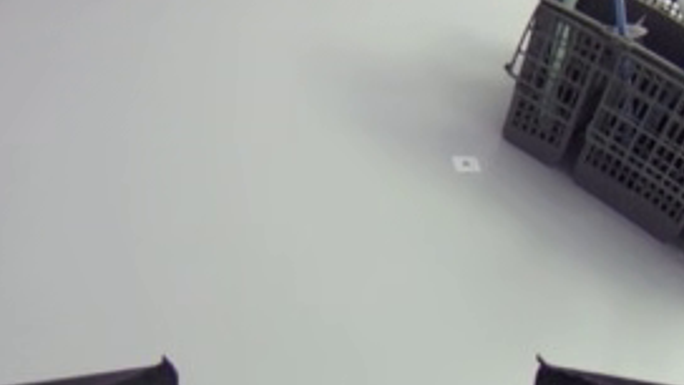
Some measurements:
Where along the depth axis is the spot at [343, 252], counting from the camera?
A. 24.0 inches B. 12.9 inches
B. 12.9 inches
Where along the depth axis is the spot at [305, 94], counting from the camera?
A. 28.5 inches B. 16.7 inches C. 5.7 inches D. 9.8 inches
B. 16.7 inches
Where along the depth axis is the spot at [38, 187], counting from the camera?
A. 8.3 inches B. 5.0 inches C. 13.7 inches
C. 13.7 inches
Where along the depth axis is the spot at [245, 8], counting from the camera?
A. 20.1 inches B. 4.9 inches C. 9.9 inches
A. 20.1 inches
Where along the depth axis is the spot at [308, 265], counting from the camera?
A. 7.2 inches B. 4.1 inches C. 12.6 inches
C. 12.6 inches
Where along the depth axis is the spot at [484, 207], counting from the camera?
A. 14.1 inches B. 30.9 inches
A. 14.1 inches
